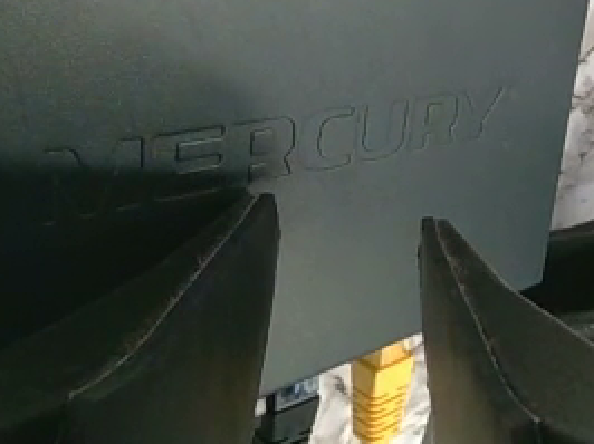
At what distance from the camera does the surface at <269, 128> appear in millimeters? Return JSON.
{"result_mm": 149}
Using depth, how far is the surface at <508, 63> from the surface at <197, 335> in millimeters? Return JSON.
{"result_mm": 105}
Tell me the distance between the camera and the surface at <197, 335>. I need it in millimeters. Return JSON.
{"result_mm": 115}
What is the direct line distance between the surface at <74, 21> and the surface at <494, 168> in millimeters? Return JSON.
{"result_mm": 108}
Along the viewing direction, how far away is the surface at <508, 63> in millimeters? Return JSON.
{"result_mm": 186}
